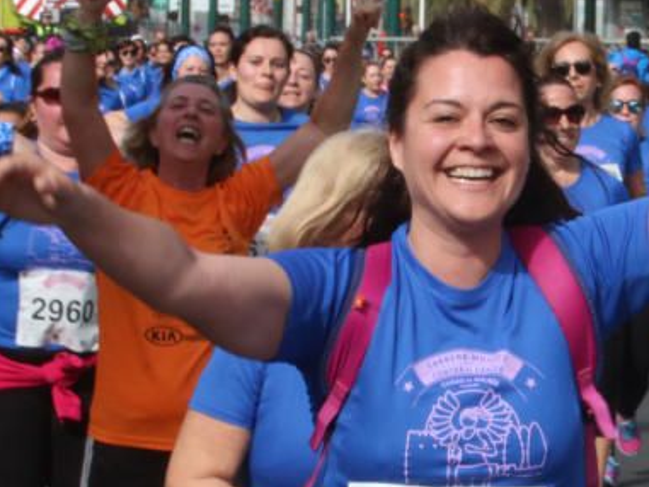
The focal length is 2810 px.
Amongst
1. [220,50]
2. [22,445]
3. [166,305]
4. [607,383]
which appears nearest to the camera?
[166,305]

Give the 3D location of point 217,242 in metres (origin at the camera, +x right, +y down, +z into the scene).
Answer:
(-0.26, 0.00, 6.84)

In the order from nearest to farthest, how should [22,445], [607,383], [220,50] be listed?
[22,445] → [607,383] → [220,50]

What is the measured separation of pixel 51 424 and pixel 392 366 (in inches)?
159

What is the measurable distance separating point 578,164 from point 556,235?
5.75 metres

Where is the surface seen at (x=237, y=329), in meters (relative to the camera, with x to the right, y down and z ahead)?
(-0.11, 0.11, 3.68)

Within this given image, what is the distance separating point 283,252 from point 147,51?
82.2 feet

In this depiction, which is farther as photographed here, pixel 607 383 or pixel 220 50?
pixel 220 50

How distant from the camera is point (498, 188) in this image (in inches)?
148

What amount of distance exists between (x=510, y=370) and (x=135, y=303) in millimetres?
2907

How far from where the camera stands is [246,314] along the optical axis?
3.67 meters

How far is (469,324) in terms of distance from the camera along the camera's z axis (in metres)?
3.72

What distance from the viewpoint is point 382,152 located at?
4488 millimetres

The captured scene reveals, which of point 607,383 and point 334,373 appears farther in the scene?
point 607,383

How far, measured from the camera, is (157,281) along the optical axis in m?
3.56

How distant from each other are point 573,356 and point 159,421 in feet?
9.53

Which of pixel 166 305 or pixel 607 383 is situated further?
pixel 607 383

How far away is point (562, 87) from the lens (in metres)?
9.22

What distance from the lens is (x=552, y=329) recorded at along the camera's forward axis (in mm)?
3744

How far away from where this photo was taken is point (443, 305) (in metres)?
3.74

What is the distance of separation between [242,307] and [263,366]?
132 cm

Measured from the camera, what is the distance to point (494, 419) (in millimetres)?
3672

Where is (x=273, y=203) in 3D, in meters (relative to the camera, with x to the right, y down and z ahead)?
(-0.13, -0.10, 7.04)
